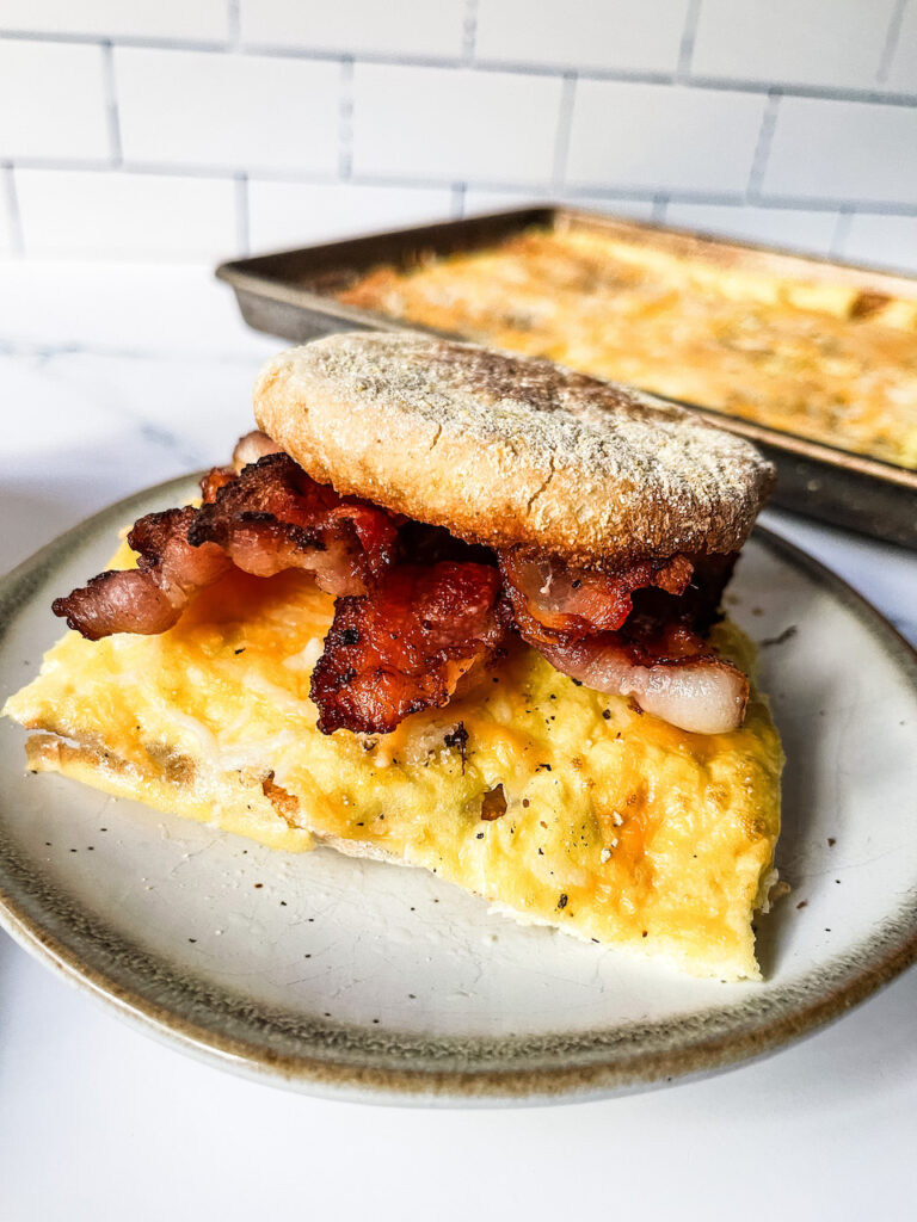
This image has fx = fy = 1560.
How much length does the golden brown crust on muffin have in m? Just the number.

0.092

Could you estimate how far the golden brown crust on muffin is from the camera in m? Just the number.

0.269

